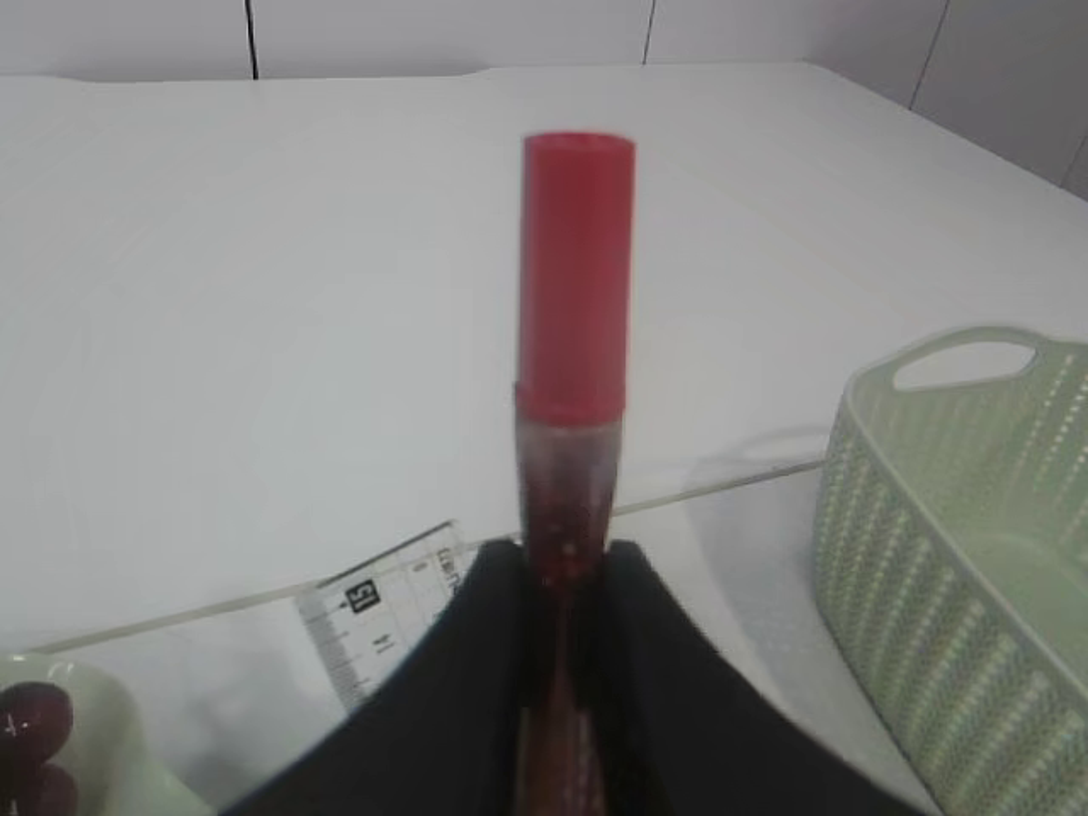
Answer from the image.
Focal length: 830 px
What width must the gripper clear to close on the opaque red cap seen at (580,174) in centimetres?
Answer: 1.2 centimeters
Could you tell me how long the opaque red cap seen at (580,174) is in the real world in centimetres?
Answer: 3.3 centimeters
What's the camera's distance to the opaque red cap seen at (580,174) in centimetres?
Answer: 8.9 centimeters
